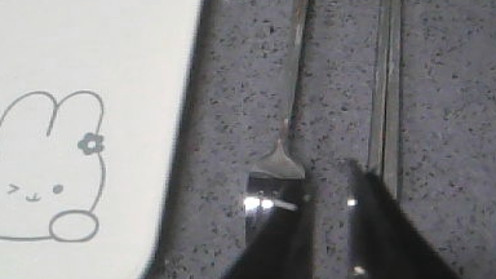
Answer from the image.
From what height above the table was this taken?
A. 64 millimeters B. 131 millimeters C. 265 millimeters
C. 265 millimeters
